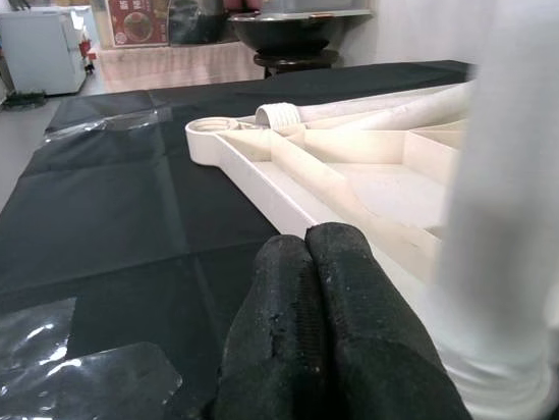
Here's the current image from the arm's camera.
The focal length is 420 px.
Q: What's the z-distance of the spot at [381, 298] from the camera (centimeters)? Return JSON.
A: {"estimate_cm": 6.7}
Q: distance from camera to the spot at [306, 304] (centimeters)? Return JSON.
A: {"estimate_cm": 6.9}
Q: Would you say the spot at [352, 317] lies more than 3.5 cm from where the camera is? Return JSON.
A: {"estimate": true}
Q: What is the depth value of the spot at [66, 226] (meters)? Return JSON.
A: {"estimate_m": 0.328}
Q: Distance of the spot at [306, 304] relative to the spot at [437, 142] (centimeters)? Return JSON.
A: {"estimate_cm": 37.4}
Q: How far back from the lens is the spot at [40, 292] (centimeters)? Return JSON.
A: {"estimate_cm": 25.8}
